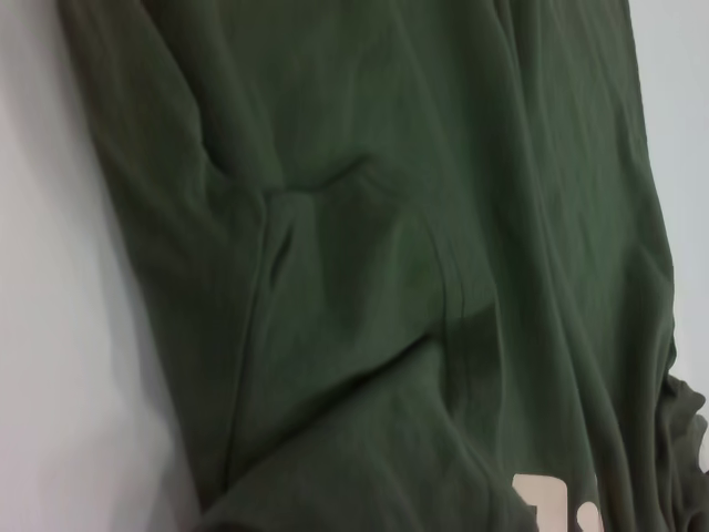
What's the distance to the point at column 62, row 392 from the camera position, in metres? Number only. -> 0.139
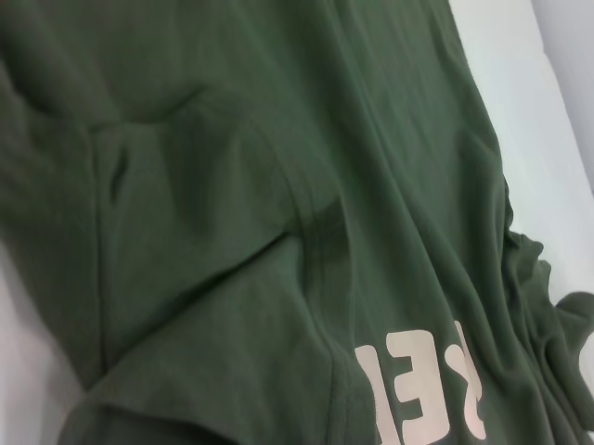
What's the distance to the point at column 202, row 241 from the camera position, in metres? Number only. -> 0.171
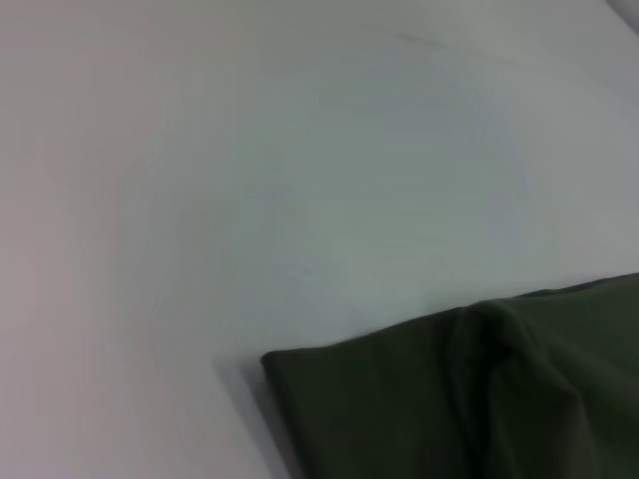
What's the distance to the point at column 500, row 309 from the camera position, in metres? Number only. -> 0.281
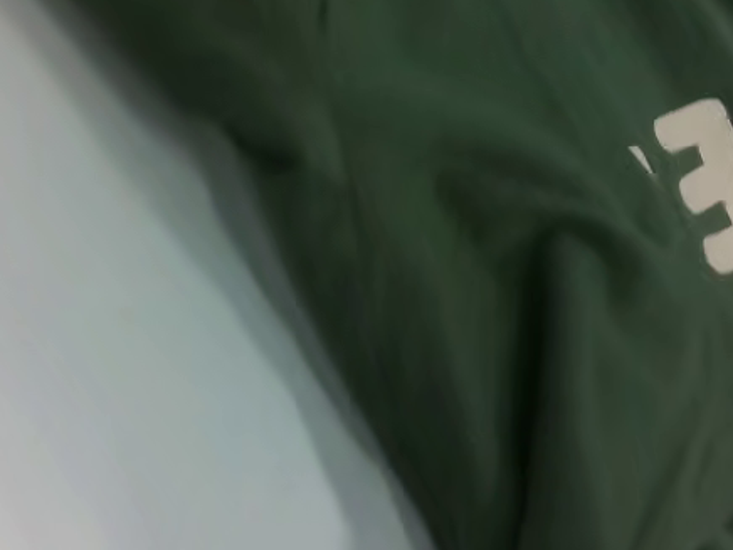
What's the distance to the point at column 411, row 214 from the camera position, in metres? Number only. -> 0.218
